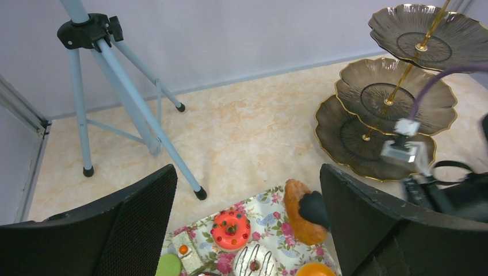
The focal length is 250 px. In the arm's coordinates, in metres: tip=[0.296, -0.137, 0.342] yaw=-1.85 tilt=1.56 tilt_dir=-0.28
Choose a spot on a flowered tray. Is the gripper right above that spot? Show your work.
Flowered tray: at (263, 208)
Going straight down, the gripper lands: below the picture
Error right in the picture ≈ 0.023 m
Error up in the picture ≈ 0.116 m
Picture right, in the arm's axes = (cos(yaw), sin(yaw)) = (cos(-1.85), sin(-1.85)) = (-0.276, -0.961)
Picture up, in the arm's axes = (-sin(yaw), cos(yaw)) = (0.961, -0.276)
Move = error right * picture right + error up * picture up = 0.023 * (-0.276, -0.961) + 0.116 * (0.961, -0.276) = (0.105, -0.054) m
New position = tip + move = (0.296, -0.137) + (0.105, -0.054) = (0.401, -0.191) m
Distance to move = sqrt(0.105^2 + (-0.054)^2) = 0.118 m
Lined up (within 0.02 m)? 0.118 >= 0.02, so no
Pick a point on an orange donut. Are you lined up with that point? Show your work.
Orange donut: at (231, 226)
Going straight down, the gripper lands: below the picture
Error right in the picture ≈ -0.033 m
Error up in the picture ≈ 0.073 m
Picture right, in the arm's axes = (cos(yaw), sin(yaw)) = (cos(-1.85), sin(-1.85)) = (-0.276, -0.961)
Picture up, in the arm's axes = (-sin(yaw), cos(yaw)) = (0.961, -0.276)
Move = error right * picture right + error up * picture up = -0.033 * (-0.276, -0.961) + 0.073 * (0.961, -0.276) = (0.079, 0.012) m
New position = tip + move = (0.296, -0.137) + (0.079, 0.012) = (0.375, -0.125) m
Distance to move = sqrt(0.079^2 + 0.012^2) = 0.080 m
Lined up (within 0.02 m)? 0.080 >= 0.02, so no
